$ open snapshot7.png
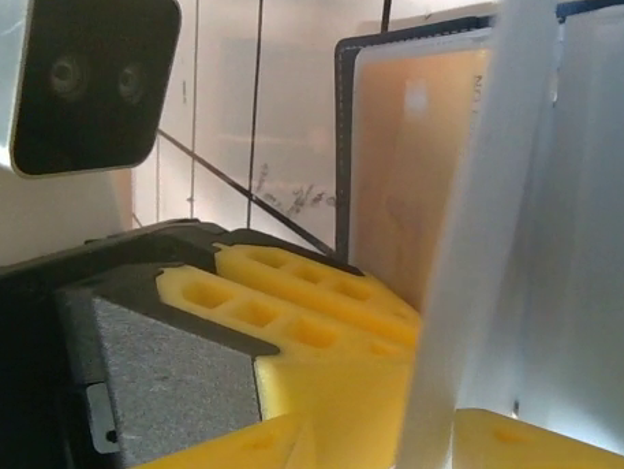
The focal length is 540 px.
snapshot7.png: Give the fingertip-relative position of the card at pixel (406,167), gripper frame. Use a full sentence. Expressed in the hand's own frame, the displacement to the card at pixel (406,167) is 7 mm to the right, 24 mm up and 74 mm forward.
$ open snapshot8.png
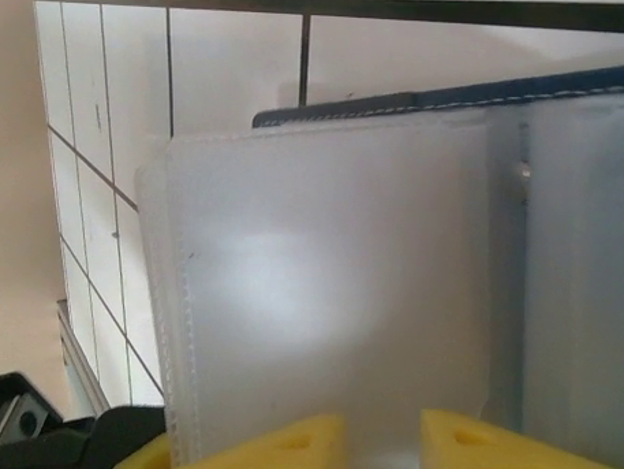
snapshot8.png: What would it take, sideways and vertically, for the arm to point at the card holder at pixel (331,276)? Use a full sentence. Depth aside, aligning with the card holder at pixel (331,276) needs a move of 9 mm to the left and 25 mm up.
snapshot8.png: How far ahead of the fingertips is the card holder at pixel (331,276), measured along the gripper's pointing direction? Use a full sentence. Counting only the direction the gripper points, the card holder at pixel (331,276) is ahead of the jaw tips by 12 mm.
